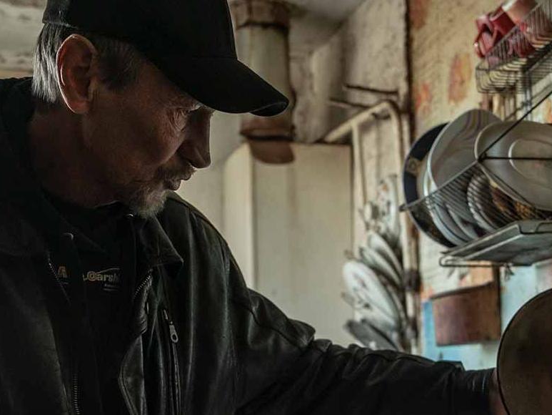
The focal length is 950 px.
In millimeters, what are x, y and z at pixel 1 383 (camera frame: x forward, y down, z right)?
(1090, 200, -312)

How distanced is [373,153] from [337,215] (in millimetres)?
274

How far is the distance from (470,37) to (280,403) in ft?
4.50

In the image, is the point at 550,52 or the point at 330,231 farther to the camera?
the point at 330,231

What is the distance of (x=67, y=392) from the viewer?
1139mm

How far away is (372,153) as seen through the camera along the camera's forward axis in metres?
3.15

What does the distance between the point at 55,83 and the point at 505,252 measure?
3.53 ft

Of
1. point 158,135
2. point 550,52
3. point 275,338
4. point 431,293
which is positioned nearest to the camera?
point 158,135

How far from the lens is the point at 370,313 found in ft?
9.49

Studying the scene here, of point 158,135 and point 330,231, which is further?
point 330,231

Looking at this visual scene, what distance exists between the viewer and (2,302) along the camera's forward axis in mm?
1125

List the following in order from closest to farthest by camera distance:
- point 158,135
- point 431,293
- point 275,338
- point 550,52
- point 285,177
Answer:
point 158,135 → point 275,338 → point 550,52 → point 431,293 → point 285,177

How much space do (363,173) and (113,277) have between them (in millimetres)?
2026

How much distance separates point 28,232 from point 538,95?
1288 mm

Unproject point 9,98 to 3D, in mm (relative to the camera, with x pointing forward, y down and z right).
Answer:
(1252, -142, -348)

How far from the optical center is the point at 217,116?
147 inches

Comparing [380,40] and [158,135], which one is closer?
[158,135]

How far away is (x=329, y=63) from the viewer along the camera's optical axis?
356cm

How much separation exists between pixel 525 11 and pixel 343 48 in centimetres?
157

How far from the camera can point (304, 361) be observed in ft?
4.64

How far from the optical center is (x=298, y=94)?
370 cm

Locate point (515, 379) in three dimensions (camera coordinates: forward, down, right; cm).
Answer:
(121, 22, 31)

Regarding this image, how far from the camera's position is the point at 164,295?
1310mm
